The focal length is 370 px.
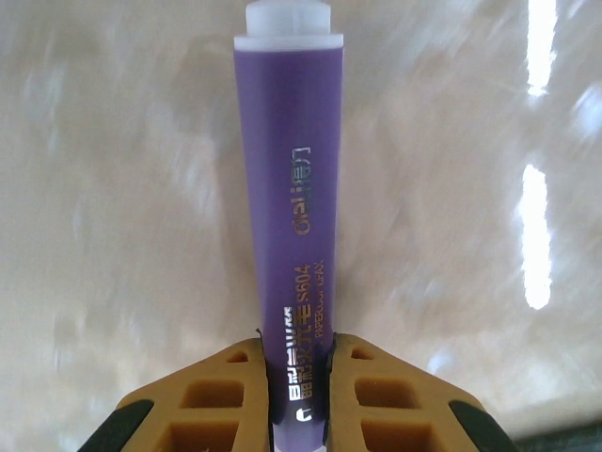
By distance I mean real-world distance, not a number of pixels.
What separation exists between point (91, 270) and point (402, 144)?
78 mm

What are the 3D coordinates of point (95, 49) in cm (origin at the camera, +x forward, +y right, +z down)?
(6.6, -3.8, -3.2)

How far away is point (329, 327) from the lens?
0.074 metres

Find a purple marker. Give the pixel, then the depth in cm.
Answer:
(287, 169), 5.7 cm

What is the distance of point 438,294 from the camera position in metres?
0.088

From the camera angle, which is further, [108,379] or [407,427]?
[108,379]

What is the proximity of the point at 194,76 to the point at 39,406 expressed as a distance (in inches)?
4.59

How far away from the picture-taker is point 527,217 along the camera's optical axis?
7.8 cm

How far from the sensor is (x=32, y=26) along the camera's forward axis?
0.212 feet

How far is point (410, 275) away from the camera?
0.283ft

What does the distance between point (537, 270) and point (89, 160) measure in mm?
102

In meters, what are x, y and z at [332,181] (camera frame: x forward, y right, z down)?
(0.061, 0.005, -0.007)

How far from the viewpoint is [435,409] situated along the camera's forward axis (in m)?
0.061

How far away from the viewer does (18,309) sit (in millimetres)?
97

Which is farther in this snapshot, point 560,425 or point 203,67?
point 560,425

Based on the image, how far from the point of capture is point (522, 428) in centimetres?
11.1

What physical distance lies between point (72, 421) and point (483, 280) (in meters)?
0.132

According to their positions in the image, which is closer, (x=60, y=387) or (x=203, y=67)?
(x=203, y=67)
